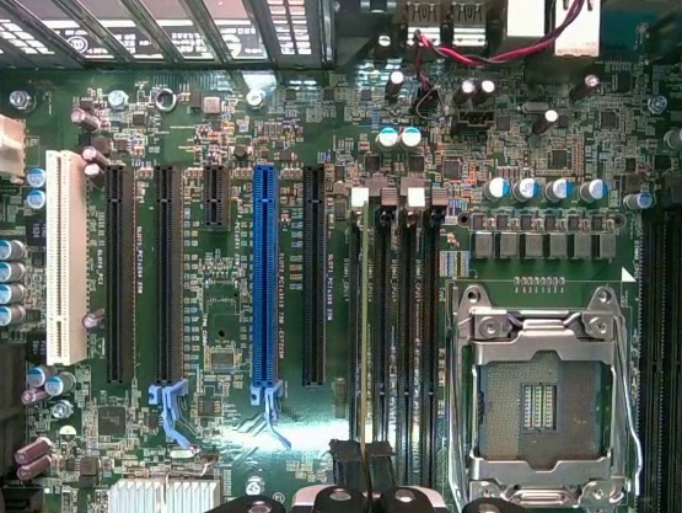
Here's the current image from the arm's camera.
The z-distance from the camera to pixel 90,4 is 16.0 cm.
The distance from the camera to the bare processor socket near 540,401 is 20.4 cm.
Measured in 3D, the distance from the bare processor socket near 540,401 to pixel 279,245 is 13.0 cm.
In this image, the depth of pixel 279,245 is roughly 20.8 cm.
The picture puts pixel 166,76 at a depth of 20.8 cm.
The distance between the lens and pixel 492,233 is 20.5 cm.
